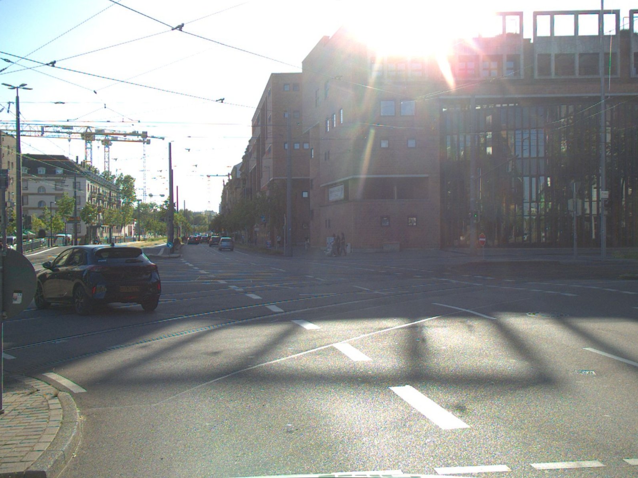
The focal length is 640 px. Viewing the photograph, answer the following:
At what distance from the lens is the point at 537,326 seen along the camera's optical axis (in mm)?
10792

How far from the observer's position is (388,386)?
6732 mm

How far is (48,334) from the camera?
1090cm

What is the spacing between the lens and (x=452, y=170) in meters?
56.7

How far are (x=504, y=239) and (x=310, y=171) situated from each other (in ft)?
84.8

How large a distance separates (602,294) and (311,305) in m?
7.10

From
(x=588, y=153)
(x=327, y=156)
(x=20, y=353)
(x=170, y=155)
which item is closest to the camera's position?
(x=20, y=353)

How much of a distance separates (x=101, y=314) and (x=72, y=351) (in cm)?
422

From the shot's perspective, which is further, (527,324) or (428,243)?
(428,243)

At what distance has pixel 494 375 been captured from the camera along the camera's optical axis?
7.17m

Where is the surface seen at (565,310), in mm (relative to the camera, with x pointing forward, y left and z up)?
(12628, -4880, -1356)

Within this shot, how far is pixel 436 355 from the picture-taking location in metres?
8.26

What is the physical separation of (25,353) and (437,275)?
17059 mm

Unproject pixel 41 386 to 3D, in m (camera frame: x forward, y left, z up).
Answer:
(7.15, 3.04, -1.54)

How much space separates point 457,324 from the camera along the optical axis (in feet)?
35.7

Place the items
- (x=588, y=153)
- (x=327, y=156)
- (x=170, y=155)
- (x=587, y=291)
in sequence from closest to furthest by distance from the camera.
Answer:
(x=587, y=291) → (x=588, y=153) → (x=170, y=155) → (x=327, y=156)

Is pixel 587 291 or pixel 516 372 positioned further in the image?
pixel 587 291

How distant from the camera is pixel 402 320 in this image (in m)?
11.6

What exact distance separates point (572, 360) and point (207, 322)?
6915 millimetres

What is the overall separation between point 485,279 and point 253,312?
1039 cm

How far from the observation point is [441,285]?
64.9ft

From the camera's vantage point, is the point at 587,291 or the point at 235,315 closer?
the point at 235,315

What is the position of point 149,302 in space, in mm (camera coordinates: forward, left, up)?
(14166, 3693, -1314)
